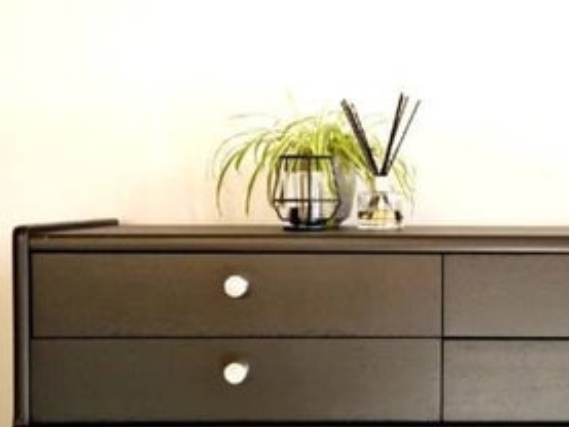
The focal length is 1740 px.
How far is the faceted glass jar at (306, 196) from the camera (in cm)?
251.6
